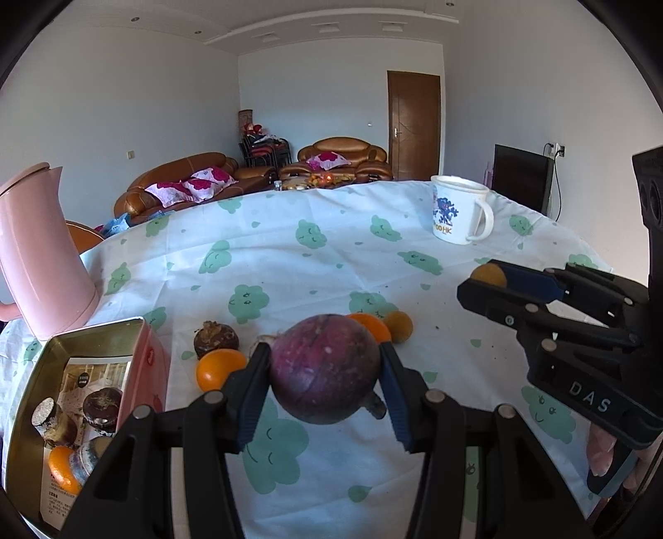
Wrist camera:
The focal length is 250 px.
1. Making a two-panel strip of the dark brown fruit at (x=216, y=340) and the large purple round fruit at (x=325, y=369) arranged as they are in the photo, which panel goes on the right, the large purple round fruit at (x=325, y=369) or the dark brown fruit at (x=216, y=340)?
the large purple round fruit
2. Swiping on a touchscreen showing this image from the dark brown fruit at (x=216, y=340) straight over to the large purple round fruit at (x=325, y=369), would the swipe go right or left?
right
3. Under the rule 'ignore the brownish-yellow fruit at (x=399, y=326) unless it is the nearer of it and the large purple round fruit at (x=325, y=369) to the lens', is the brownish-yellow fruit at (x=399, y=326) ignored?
yes
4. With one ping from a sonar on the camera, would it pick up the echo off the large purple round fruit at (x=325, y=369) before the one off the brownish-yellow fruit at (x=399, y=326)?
yes
